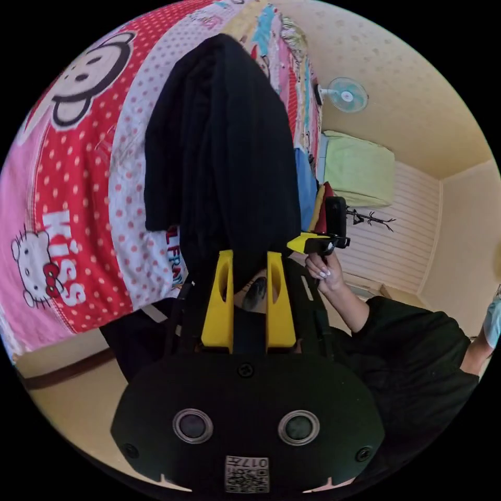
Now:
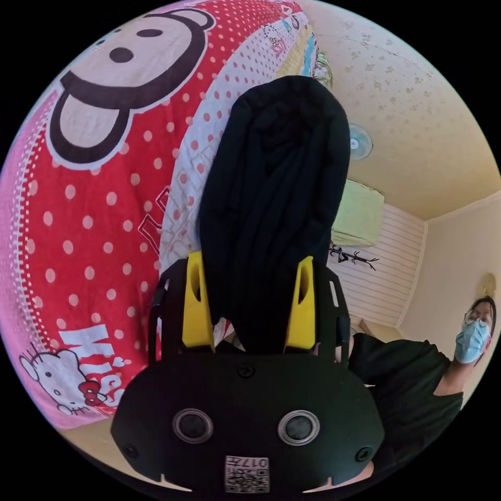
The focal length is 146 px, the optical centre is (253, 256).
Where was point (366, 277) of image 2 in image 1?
[384, 239]
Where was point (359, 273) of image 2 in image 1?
[376, 235]
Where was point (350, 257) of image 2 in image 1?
[366, 218]
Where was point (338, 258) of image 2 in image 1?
[353, 219]
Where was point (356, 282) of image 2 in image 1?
[374, 245]
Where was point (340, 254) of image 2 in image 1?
[355, 216]
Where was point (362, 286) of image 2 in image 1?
[380, 249]
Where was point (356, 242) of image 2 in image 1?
[371, 203]
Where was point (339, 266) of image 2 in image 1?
[354, 229]
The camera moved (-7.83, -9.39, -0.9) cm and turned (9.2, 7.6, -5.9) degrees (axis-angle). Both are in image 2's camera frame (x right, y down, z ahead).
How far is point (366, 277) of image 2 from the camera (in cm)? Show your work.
In image 1: (384, 239)
Lens distortion: too large to triangulate
Depth by eye ~ 176.4 cm
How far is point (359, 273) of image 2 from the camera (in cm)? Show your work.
In image 1: (376, 235)
Lens distortion: too large to triangulate
Depth by eye ~ 180.1 cm
